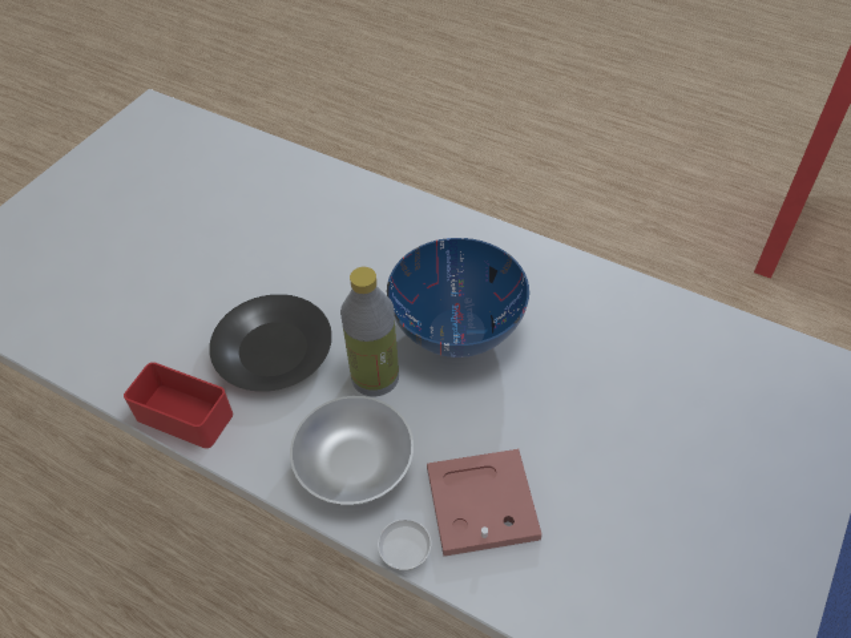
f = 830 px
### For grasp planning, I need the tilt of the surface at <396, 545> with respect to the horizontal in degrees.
0

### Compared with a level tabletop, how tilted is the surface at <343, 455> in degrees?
0

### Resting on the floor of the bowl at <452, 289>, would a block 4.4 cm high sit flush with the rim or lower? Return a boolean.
True

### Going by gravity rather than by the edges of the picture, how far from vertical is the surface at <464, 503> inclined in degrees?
90

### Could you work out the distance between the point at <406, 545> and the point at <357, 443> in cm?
14.6

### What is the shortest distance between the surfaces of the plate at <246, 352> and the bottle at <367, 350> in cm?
3.3

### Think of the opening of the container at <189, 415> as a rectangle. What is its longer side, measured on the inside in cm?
11.0

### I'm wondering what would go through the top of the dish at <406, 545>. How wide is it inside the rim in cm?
5.7

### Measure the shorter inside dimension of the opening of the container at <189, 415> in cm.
5.6

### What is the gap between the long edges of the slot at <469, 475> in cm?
1.9

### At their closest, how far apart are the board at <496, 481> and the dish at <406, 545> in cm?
1.1

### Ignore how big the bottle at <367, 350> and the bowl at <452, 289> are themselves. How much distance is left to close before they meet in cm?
0.8

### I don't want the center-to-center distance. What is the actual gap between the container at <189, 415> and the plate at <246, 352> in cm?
2.2

